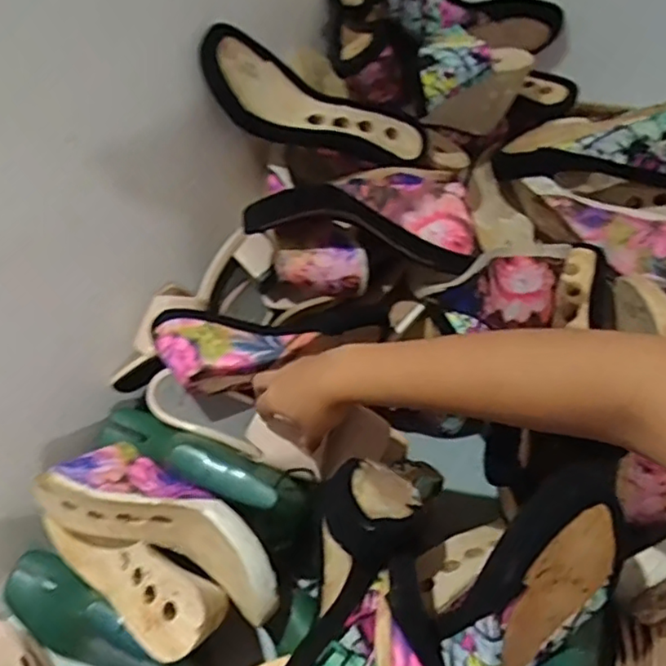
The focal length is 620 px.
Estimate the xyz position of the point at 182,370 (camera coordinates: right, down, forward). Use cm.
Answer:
(-13.8, 3.5, 56.9)

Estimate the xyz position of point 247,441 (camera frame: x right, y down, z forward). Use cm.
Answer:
(-8.4, 10.7, 60.7)

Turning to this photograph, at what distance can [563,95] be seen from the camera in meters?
0.706

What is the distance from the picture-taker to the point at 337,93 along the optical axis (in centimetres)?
69.4

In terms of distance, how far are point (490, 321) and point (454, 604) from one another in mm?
250

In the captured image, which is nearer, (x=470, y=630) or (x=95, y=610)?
(x=470, y=630)

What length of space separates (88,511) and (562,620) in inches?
15.37

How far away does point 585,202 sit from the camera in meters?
0.640

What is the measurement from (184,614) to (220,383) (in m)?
0.196

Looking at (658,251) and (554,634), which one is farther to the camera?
(658,251)

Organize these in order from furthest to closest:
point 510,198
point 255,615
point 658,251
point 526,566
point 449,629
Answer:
point 510,198 > point 658,251 > point 255,615 > point 449,629 > point 526,566

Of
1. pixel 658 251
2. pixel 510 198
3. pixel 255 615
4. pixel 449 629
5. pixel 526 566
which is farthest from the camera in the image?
pixel 510 198

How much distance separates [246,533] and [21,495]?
0.245 m

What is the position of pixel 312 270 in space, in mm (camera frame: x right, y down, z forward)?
(-21, -63, 625)

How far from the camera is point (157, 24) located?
2.113 ft

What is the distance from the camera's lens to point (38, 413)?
1.971ft

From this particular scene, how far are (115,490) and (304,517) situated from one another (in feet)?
0.544

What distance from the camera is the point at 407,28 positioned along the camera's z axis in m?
0.633

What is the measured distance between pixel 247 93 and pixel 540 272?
0.352 meters

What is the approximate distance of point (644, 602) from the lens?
45.6cm

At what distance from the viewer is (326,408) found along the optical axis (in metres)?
0.479

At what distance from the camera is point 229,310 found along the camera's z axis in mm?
731
